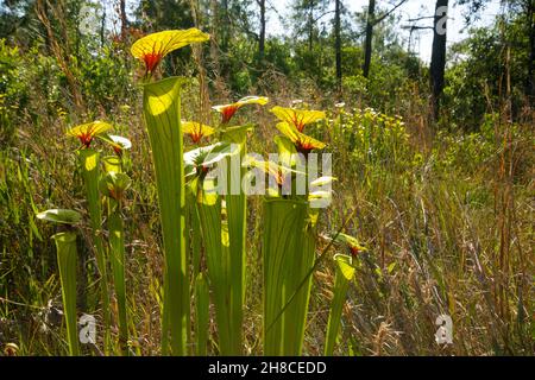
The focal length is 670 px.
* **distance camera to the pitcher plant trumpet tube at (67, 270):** 164.7 cm.
